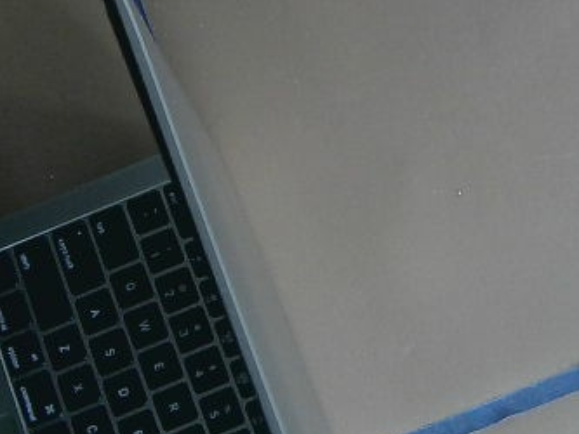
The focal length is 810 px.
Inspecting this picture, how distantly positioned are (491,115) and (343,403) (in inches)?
5.91

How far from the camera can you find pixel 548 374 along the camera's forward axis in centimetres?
36.8

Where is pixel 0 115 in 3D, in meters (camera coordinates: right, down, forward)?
(-0.140, -0.050, 0.397)

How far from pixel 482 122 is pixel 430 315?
0.307 feet

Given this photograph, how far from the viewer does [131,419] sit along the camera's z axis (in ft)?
1.236

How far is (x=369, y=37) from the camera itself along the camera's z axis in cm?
38.4

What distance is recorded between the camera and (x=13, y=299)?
386 millimetres

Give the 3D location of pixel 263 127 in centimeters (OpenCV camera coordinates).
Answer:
(-1.2, -4.3, 38.6)

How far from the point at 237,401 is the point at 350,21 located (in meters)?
0.186

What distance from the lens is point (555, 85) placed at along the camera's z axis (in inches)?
14.78

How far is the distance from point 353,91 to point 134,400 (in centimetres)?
17.5

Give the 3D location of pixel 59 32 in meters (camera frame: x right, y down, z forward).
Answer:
(-0.113, -0.091, 0.397)

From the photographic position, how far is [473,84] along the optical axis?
0.379 meters

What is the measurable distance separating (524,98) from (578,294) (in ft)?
0.309

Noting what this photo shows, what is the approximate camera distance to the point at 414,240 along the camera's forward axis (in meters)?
0.377

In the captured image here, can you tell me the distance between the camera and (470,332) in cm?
37.2

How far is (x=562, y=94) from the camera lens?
0.375m
